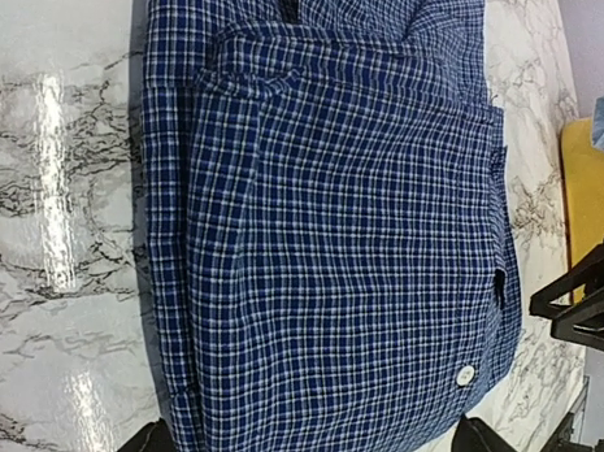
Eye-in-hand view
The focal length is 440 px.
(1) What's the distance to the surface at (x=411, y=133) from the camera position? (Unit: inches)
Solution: 7.5 inches.
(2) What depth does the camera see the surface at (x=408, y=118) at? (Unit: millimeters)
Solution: 186 millimeters.
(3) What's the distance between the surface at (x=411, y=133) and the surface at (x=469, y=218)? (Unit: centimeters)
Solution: 5.9 centimeters.
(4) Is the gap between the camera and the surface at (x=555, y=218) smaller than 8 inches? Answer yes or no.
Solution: No.
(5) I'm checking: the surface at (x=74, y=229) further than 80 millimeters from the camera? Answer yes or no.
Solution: Yes.
